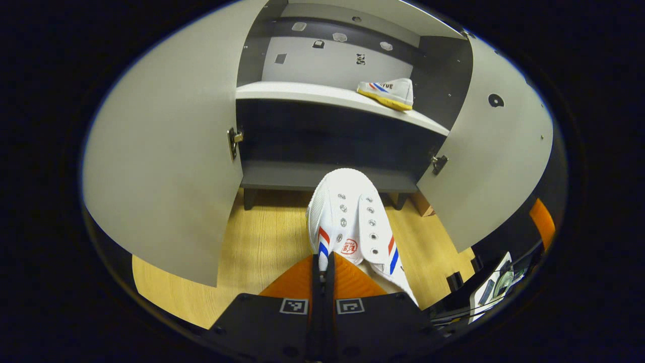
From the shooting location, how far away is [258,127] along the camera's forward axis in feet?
1.380

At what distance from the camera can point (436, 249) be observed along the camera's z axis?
12.48 inches

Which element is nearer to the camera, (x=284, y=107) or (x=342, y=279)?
(x=342, y=279)

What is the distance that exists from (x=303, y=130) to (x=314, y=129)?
0.123 feet

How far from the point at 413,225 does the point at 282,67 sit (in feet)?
2.024

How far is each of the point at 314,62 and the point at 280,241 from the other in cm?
52.7

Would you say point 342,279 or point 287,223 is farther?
point 287,223

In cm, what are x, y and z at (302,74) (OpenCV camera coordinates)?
(-5.4, -35.3, 36.1)

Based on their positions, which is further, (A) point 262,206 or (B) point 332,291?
(A) point 262,206

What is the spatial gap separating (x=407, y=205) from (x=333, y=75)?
0.493 metres

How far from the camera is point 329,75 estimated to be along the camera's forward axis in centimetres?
37.5

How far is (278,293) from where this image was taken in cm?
6.5

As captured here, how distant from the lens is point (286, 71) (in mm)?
345

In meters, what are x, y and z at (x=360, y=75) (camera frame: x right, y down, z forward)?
(0.117, -0.369, 0.377)

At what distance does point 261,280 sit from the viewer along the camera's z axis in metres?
0.221

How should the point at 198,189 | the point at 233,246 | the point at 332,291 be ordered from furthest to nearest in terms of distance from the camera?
the point at 233,246 > the point at 198,189 > the point at 332,291

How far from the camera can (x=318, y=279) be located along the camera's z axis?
8.4 cm

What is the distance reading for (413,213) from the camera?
410mm

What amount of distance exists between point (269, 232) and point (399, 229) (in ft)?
1.013

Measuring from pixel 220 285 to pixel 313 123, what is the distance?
510mm

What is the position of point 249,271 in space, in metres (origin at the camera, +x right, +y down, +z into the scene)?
(-0.131, 0.181, 0.229)

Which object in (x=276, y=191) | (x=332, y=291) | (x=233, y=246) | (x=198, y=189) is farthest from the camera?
(x=276, y=191)

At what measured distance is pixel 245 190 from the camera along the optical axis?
323mm
